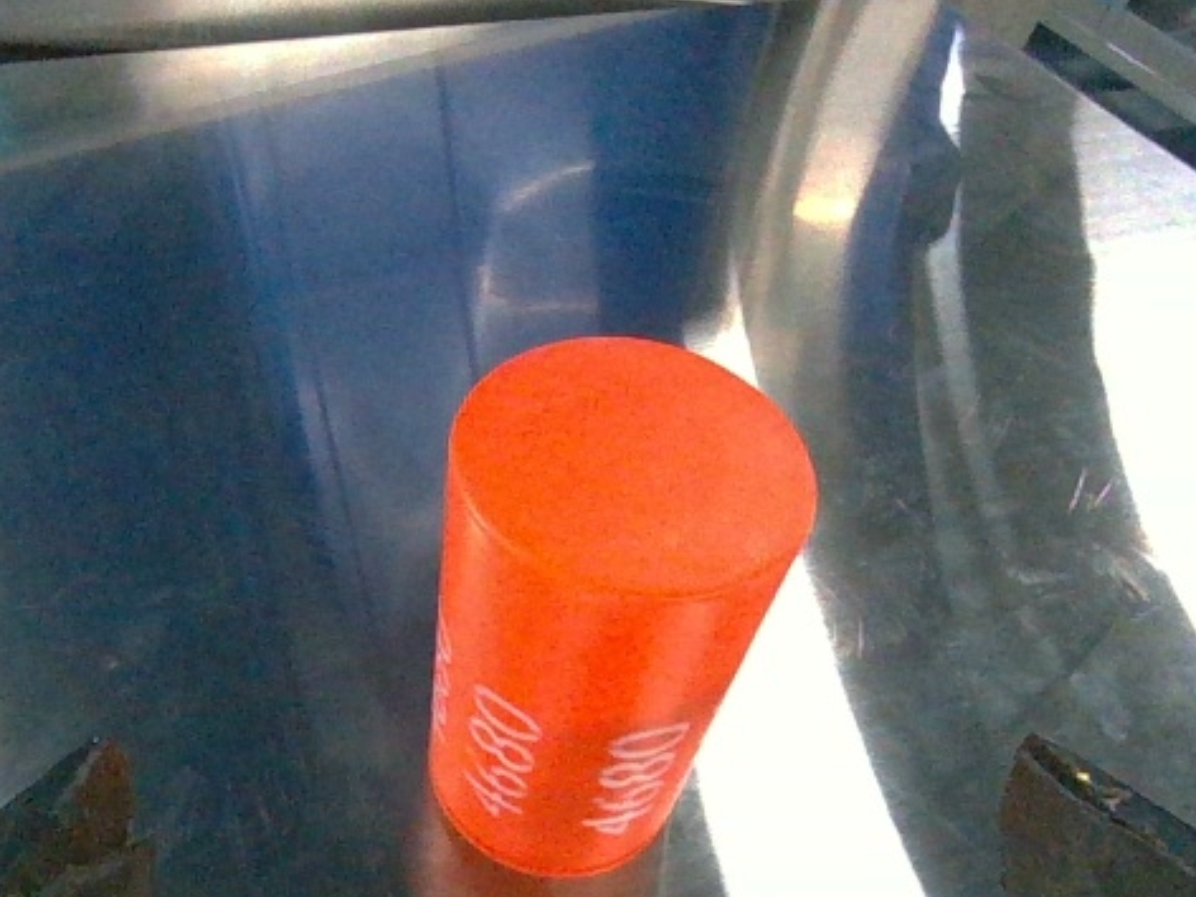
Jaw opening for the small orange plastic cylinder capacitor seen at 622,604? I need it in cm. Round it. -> About 4 cm, judging by the image.
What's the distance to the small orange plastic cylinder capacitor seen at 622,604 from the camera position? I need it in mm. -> It's roughly 123 mm from the lens.
